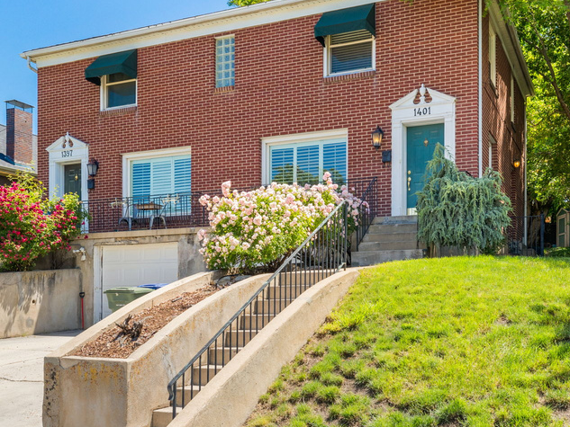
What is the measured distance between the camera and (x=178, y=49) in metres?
15.6

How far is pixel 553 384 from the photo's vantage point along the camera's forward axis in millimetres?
5218

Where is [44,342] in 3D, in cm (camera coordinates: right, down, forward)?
(-450, 241, 1211)

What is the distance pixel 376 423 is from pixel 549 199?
2703cm

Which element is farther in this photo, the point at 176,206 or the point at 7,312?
the point at 176,206

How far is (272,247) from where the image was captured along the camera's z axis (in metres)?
8.55

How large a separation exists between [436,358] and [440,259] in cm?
328

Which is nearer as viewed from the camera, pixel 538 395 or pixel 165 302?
pixel 538 395

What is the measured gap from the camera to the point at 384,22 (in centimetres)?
1309

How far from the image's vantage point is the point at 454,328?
644cm

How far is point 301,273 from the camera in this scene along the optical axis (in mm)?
8432

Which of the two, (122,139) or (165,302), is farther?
(122,139)

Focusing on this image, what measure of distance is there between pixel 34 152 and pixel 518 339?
23.6 m

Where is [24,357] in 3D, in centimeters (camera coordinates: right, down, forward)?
(-414, 229, 1032)

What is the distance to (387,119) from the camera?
12.9m

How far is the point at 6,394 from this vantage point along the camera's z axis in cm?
808

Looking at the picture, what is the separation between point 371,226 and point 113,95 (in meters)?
8.61

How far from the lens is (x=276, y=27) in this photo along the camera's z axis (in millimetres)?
14315

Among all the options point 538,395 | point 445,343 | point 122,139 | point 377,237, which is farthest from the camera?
point 122,139

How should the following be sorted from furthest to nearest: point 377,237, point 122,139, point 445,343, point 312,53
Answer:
point 122,139 > point 312,53 > point 377,237 > point 445,343

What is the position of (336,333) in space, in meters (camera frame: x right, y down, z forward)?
(0.58, 1.34, 6.93)

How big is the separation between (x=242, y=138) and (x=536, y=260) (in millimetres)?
7693

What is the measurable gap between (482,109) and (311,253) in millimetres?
5484
